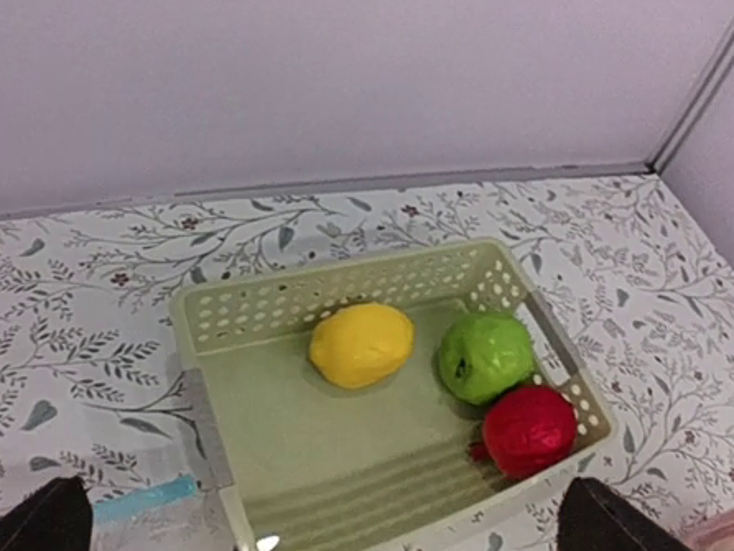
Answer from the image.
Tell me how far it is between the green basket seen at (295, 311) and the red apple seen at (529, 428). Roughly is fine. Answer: 20 cm
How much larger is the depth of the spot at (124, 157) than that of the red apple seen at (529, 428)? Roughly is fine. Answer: 9 cm
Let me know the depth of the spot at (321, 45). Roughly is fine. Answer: 48 cm
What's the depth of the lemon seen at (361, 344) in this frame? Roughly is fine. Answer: 42 cm
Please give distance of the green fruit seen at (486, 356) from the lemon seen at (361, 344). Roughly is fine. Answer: 10 cm
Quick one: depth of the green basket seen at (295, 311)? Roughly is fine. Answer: 45 cm
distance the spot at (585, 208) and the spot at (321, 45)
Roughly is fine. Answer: 43 cm
